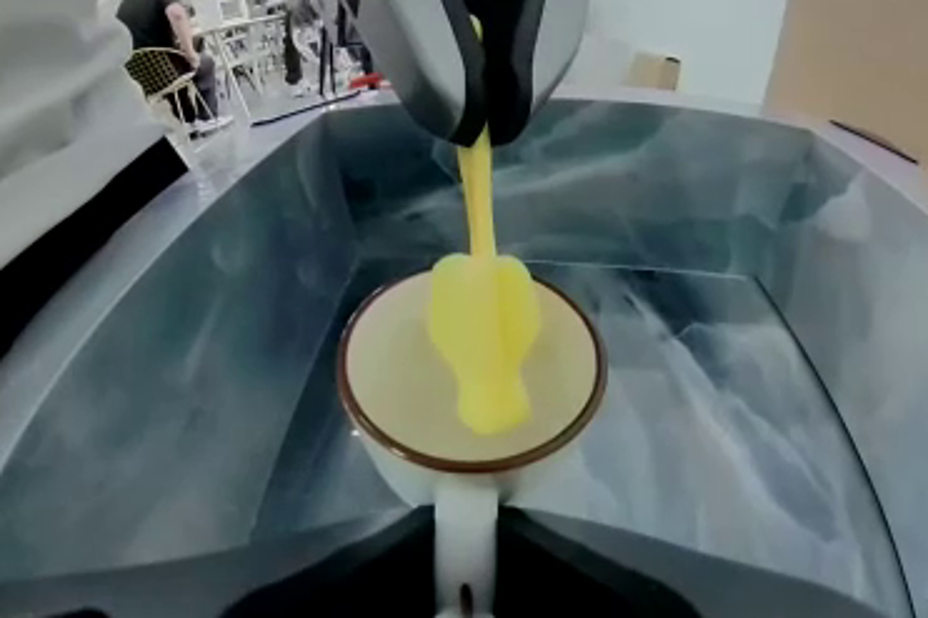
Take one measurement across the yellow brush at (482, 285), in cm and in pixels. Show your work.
Actual size ≈ 3.3 cm
Edges: (433, 285), (534, 285)
Size in pixels = 534 - 433 = 101 px
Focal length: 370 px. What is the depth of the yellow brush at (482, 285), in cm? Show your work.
Depth = focal length × actual size / size in pixels = 370 × 3.3 / 101 = 12.1 cm
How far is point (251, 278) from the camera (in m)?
0.159
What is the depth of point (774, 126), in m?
0.197
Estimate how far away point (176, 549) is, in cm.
10.5
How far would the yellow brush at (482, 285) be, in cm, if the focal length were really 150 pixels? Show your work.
Depth = focal length × actual size / size in pixels = 150 × 3.3 / 101 = 4.9 cm
